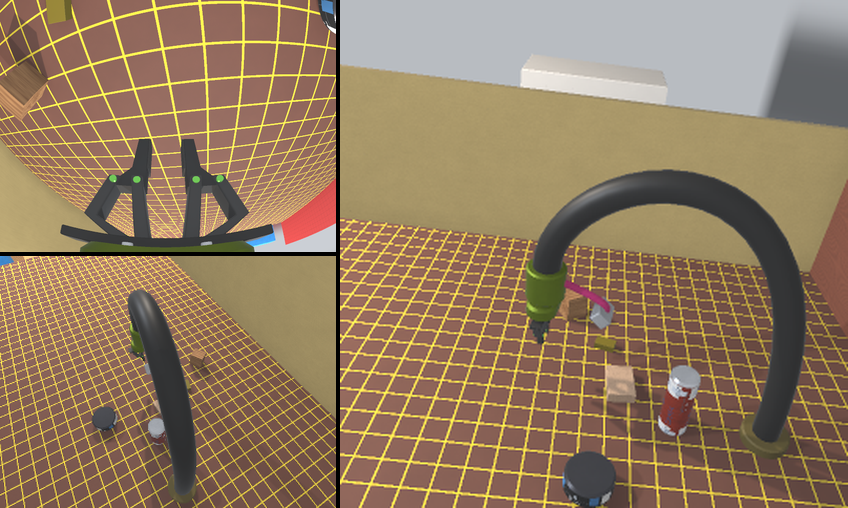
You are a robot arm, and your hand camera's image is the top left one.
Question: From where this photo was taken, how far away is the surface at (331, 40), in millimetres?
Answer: 129 mm

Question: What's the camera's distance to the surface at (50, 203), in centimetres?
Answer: 48.2 cm

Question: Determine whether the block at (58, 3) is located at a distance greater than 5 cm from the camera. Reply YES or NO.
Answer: YES

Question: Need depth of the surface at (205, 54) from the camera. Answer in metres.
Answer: 0.172 m

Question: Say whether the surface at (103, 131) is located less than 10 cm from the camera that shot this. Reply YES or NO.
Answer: NO

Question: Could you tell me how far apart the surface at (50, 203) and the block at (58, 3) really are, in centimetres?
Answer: 65.2 cm

